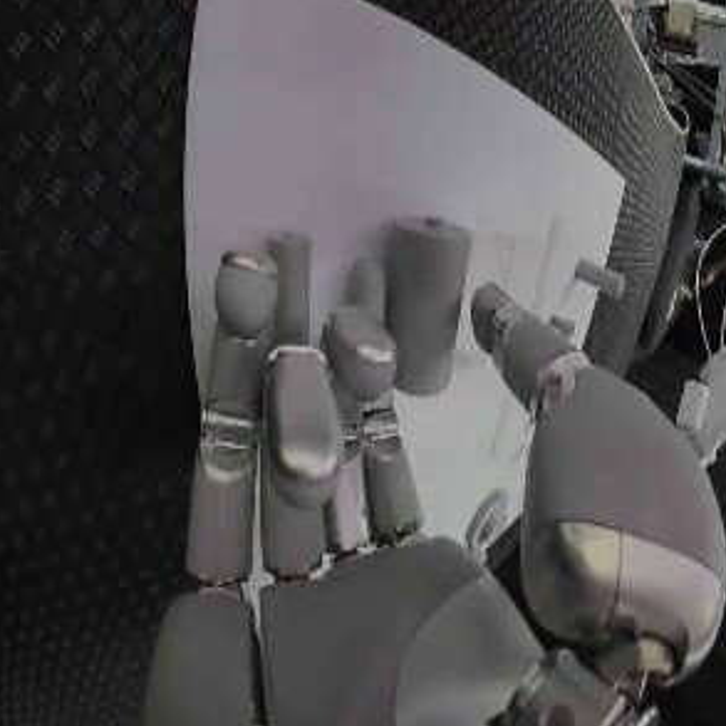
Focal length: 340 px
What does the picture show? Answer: A grey robotic hand is held over a pale board with pegs on a dark textured surface.
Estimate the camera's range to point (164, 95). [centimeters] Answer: 8.1 cm
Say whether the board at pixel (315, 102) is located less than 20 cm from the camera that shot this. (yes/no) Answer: Yes
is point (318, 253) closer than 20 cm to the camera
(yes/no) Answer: Yes
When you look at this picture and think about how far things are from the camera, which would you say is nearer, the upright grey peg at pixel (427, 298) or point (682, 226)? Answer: The upright grey peg at pixel (427, 298)
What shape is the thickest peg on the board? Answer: It is a cylinder.
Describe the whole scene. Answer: A grey robotic hand with metallic joints reaches over a pale board that has grey pegs on it. The board rests on a dark, textured surface. Cables and other equipment are visible at the right edge.
